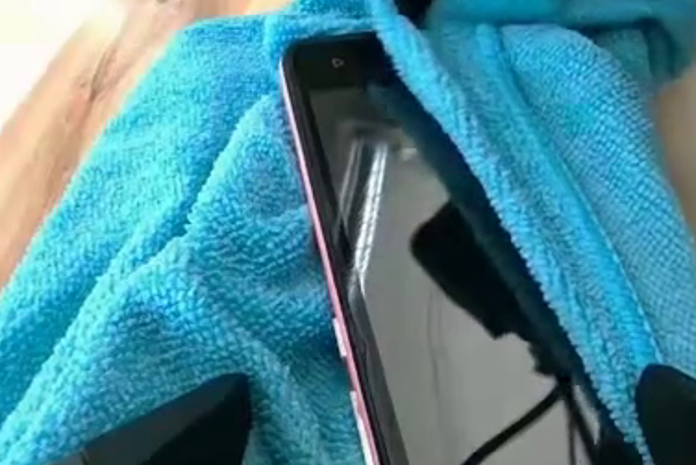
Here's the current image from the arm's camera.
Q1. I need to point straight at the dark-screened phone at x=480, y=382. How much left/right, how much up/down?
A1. right by 0.6 centimeters and up by 0.5 centimeters

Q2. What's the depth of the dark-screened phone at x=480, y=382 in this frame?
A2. approximately 10.6 centimeters

